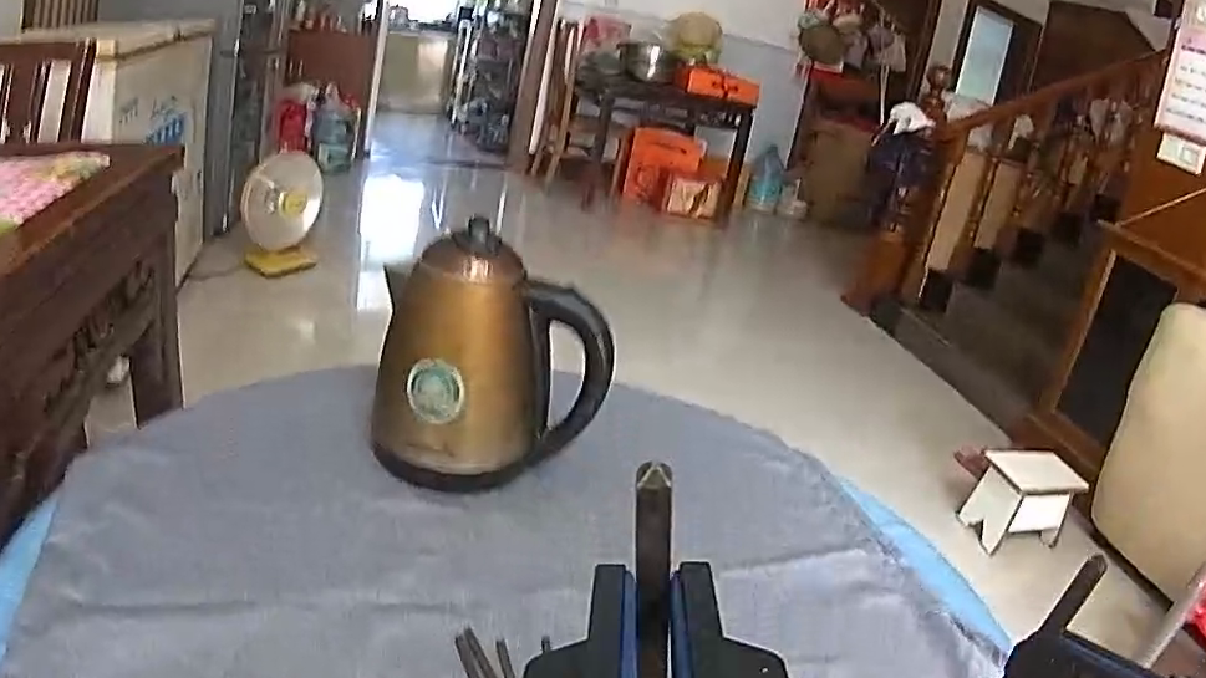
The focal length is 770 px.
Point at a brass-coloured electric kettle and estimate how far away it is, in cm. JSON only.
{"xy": [463, 370], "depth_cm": 63.5}
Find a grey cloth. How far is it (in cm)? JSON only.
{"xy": [242, 605], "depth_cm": 49.2}
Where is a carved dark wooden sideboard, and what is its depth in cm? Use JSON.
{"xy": [6, 370], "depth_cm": 46.7}
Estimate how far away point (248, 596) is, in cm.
50.2
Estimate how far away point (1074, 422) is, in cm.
229.4
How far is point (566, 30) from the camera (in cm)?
427.8
